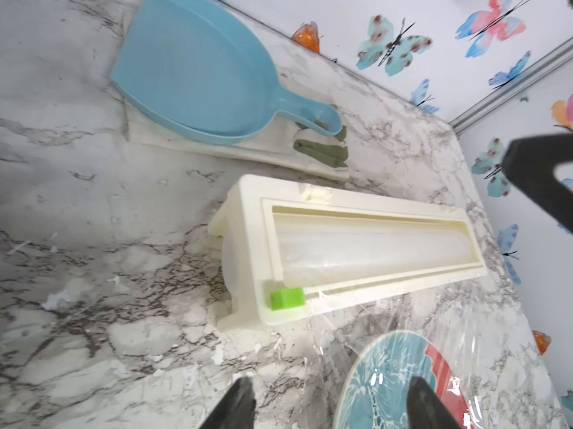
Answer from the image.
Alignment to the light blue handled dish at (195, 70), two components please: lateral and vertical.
left 12.3 cm / up 9.0 cm
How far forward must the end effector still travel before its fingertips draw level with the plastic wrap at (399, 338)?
15.8 cm
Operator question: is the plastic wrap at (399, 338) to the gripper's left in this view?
no
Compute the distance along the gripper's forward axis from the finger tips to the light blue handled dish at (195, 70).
24.3 cm
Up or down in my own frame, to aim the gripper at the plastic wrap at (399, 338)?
down
